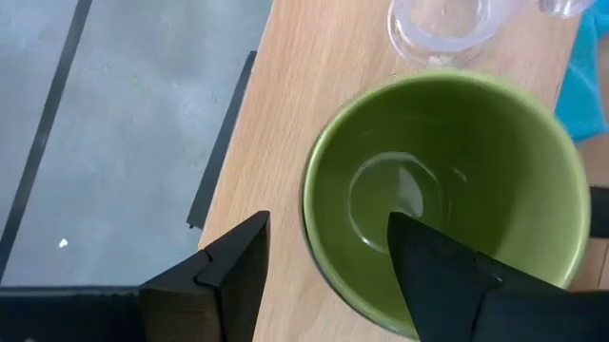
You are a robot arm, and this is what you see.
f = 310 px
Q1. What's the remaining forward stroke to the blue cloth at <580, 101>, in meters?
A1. 0.201 m

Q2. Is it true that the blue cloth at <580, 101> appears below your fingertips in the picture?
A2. no

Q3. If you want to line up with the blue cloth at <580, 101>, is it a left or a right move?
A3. right

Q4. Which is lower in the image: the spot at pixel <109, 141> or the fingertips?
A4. the fingertips

